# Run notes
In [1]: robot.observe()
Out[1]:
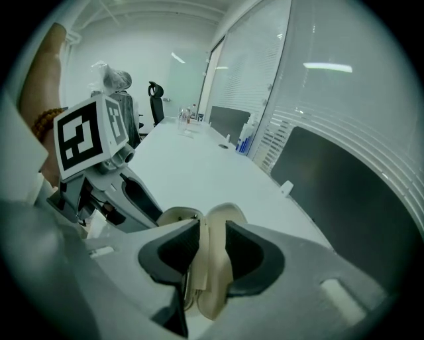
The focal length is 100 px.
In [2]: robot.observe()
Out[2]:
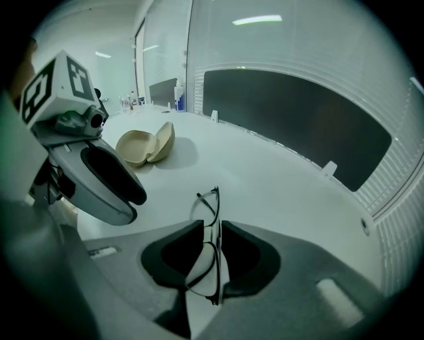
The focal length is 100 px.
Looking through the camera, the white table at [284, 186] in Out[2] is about 7.5 in away.
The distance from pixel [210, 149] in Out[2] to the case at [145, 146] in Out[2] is 7.4 in.
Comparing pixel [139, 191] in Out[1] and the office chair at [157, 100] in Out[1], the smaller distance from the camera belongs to pixel [139, 191] in Out[1].
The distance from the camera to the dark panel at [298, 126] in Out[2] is 9.9 in.
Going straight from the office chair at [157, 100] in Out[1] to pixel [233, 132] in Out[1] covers 34.7 in.
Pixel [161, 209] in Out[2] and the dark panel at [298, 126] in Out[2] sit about 17.0 in from each other.
